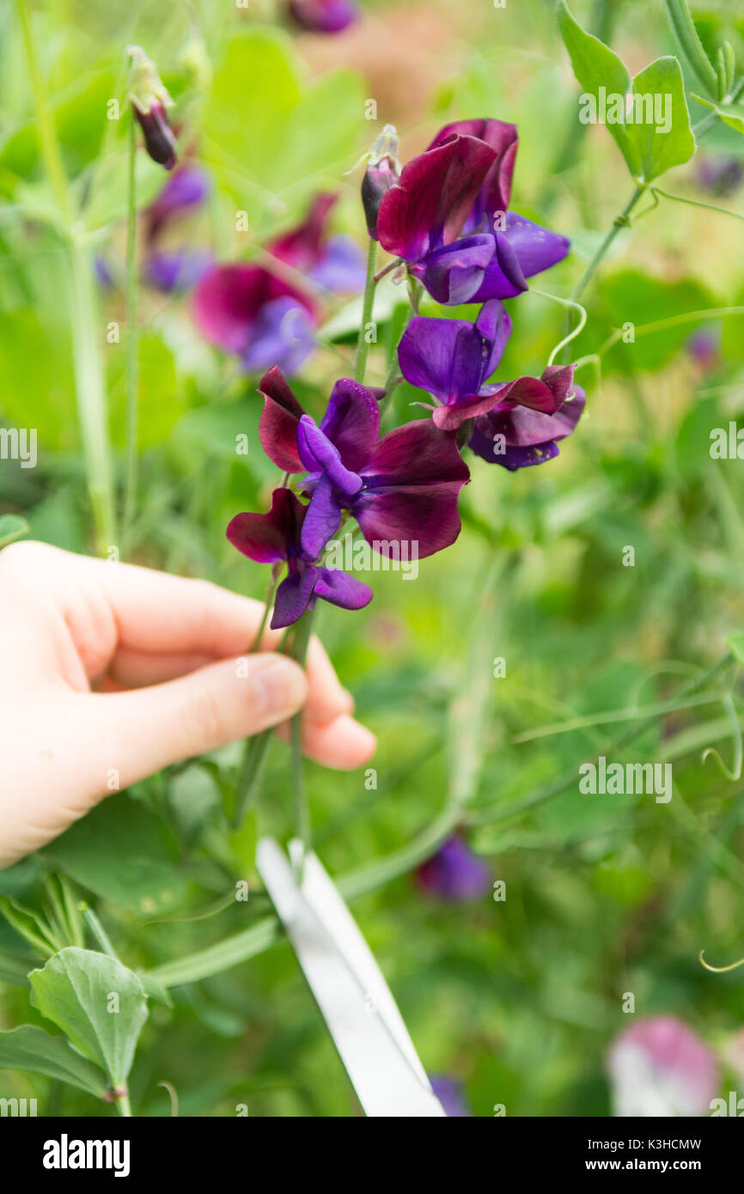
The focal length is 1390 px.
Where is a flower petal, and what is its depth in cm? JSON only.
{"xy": [412, 489], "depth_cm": 29.0}
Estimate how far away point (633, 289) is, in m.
0.435
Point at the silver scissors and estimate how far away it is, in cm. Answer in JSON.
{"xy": [346, 985], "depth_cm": 35.5}
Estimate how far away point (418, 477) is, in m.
0.291
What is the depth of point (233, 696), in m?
0.337
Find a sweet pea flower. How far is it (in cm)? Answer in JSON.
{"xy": [364, 468], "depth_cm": 29.4}
